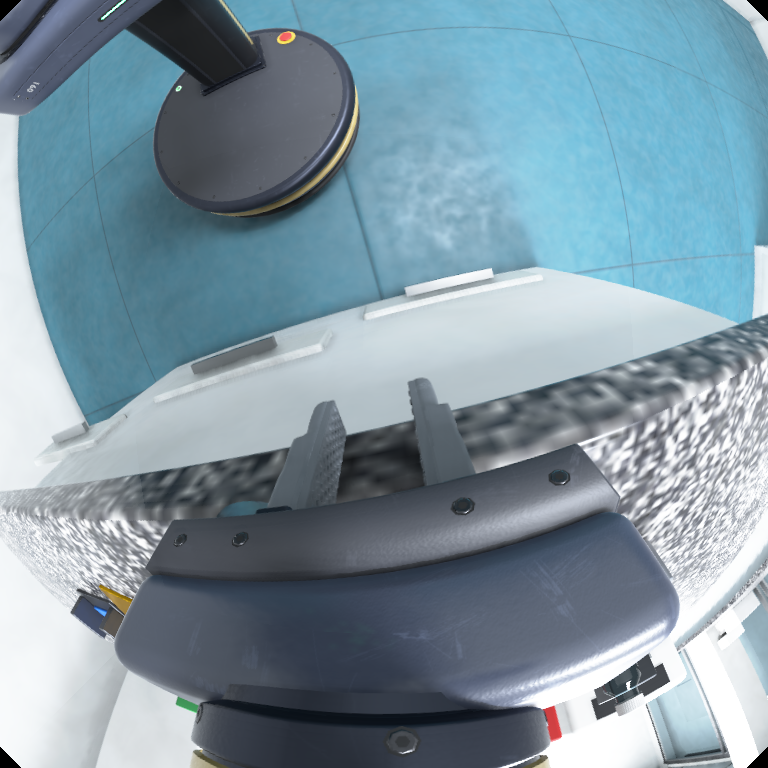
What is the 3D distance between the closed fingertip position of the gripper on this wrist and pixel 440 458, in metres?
0.068

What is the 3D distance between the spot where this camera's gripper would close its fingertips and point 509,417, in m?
0.069

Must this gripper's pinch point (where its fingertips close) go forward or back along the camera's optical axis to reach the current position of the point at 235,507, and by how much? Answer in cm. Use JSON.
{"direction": "back", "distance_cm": 2.2}

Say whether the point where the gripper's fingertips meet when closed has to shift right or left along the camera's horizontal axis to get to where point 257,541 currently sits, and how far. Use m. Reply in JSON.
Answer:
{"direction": "left", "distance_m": 0.024}

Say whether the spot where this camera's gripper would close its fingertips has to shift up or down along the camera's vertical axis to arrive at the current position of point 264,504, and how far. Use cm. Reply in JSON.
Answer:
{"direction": "down", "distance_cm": 4.5}

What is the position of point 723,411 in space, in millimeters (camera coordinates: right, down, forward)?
(221, 18, 122)

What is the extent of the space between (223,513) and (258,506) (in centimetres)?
2.1

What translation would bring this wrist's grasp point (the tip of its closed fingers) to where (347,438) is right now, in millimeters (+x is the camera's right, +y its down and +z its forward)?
(-17, 19, 23)

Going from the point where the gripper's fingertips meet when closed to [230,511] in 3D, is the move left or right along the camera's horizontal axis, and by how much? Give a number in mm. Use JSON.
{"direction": "left", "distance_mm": 69}

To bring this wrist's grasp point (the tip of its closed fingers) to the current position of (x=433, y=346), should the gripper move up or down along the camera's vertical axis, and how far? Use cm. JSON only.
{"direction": "up", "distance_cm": 6.7}

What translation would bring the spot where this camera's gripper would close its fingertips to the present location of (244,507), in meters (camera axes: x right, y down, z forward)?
(-0.062, 0.046, -0.023)

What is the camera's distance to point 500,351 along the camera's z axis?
383 mm

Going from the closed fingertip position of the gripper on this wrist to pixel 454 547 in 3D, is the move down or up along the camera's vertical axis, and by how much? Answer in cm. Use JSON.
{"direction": "down", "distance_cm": 1.7}

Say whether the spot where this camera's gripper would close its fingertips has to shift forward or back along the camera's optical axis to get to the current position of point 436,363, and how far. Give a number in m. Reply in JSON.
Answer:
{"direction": "forward", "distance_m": 0.246}

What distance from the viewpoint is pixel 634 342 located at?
30.1cm

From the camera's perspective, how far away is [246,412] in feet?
1.390

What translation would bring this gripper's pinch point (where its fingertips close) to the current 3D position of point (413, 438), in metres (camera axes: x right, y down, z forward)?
(0.019, 0.016, 0.006)

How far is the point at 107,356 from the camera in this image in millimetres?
1052
